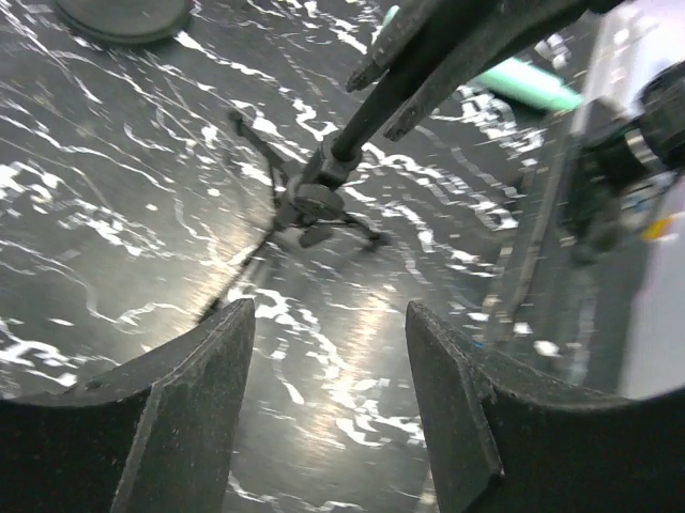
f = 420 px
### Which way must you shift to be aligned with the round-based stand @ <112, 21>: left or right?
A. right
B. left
B

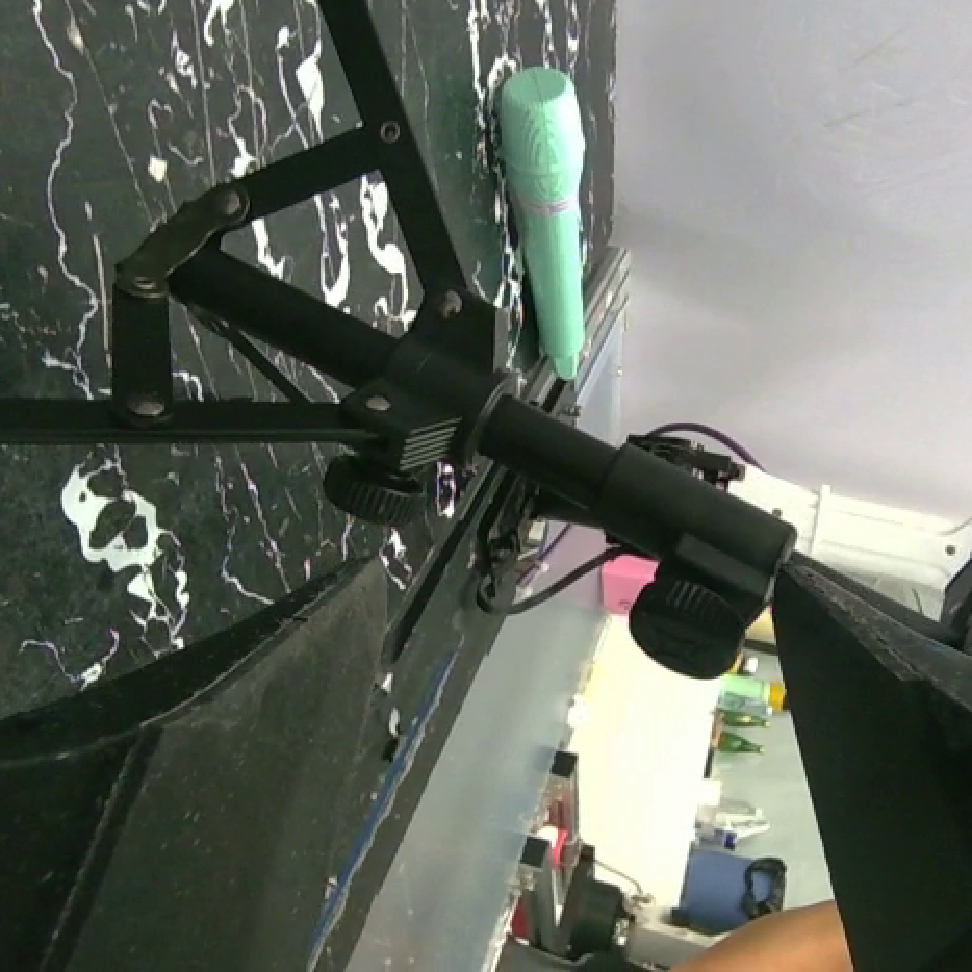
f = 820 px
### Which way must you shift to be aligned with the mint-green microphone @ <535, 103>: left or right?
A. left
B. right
A

